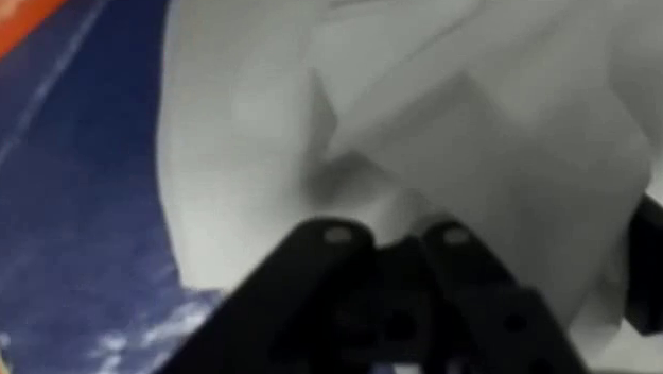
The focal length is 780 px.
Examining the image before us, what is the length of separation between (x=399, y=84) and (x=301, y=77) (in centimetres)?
1.9

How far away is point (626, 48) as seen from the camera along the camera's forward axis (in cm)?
14.8

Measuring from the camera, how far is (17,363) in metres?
0.170

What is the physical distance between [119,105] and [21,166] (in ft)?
0.070

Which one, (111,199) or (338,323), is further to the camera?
(111,199)

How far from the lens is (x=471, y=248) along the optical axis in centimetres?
12.3

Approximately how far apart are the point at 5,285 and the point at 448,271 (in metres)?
0.095

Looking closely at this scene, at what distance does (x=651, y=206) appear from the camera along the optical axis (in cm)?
14.1

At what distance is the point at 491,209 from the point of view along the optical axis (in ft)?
0.470

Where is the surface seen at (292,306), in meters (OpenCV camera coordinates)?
(-0.005, 0.016, 0.108)

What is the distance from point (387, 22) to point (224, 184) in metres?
0.045

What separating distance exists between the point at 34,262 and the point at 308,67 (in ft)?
0.221

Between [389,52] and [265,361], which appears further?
[389,52]

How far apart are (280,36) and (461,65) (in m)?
0.036

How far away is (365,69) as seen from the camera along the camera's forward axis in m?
0.152

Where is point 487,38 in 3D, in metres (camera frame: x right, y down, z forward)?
(0.030, -0.029, 0.148)

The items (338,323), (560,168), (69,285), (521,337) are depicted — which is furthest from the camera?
(69,285)

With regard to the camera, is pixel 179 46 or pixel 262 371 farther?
pixel 179 46

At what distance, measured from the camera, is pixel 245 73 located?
0.150 meters

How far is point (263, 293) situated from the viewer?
111mm

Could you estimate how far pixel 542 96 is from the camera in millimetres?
146

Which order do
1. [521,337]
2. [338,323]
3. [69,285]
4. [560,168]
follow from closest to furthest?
[521,337]
[338,323]
[560,168]
[69,285]

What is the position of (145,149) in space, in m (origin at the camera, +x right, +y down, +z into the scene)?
(-0.037, -0.008, 0.162)
